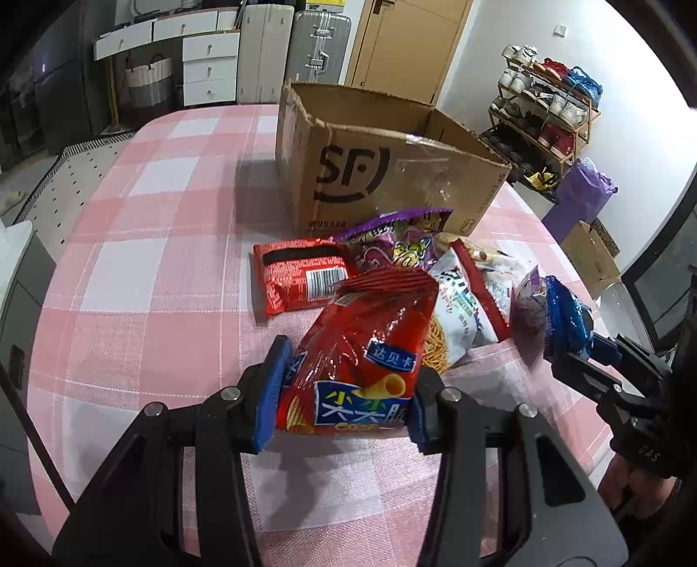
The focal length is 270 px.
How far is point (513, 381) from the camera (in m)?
0.20
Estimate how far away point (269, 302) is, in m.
0.18
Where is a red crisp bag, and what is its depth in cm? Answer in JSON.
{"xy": [370, 349], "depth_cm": 8.8}
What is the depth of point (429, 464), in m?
0.14
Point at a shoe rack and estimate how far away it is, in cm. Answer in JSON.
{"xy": [545, 113], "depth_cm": 149.1}
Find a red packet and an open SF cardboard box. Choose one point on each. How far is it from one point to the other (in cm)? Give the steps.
Red packet: pixel (301, 274), depth ≈ 19.1 cm
Open SF cardboard box: pixel (384, 170), depth ≈ 18.9 cm
Difference in the image plane ≈ 9.9 cm
Depth difference = 19.1 − 18.9 = 0.2 cm
Straight-line distance = √(difference in the image plane² + depth difference²) = √(9.9² + 0.2²) = 9.9 cm
